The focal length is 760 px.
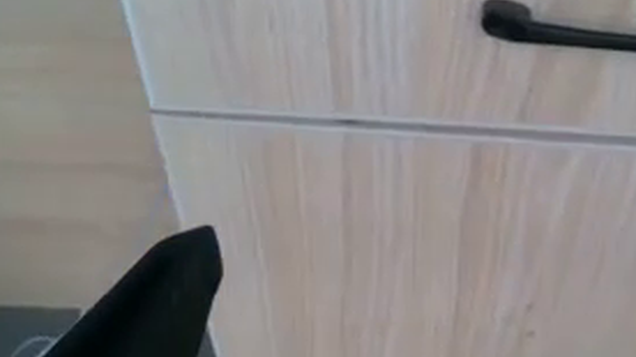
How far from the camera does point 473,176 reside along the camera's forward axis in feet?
1.270

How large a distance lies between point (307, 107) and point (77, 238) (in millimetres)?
911

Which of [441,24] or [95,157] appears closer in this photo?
[441,24]

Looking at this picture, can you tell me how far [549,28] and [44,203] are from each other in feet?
3.220

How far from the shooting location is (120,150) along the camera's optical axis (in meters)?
1.077

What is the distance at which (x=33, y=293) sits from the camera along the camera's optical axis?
1313 mm

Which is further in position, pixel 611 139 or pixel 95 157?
pixel 95 157

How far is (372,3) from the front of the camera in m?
0.334

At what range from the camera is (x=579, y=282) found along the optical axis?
429 millimetres

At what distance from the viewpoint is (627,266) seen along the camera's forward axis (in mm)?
414

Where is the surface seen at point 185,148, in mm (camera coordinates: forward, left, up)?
(406, 63, 13)

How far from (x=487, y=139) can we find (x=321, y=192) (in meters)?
0.094

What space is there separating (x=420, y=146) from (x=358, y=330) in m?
0.161

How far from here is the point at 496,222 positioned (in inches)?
16.00

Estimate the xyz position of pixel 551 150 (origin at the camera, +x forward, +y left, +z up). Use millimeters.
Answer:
(368, -116, 14)

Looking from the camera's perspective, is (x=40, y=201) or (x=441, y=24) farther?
(x=40, y=201)

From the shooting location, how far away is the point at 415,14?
333 millimetres

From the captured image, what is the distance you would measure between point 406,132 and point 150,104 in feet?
0.400

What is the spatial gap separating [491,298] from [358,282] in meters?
0.082

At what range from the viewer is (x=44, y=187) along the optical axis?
114.6 cm

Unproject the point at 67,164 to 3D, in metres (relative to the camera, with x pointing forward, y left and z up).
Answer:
(1.108, 0.322, 0.011)
